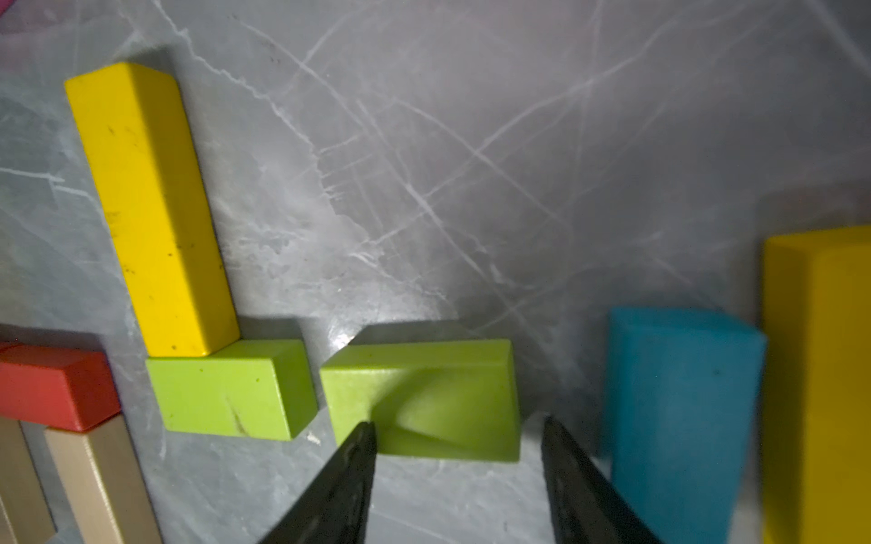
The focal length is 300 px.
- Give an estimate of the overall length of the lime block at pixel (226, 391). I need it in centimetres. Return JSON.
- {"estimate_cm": 6.4}
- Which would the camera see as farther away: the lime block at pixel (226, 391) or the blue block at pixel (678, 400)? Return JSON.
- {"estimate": "lime block"}
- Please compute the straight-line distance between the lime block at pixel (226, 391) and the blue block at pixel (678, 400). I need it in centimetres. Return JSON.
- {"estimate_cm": 14.1}
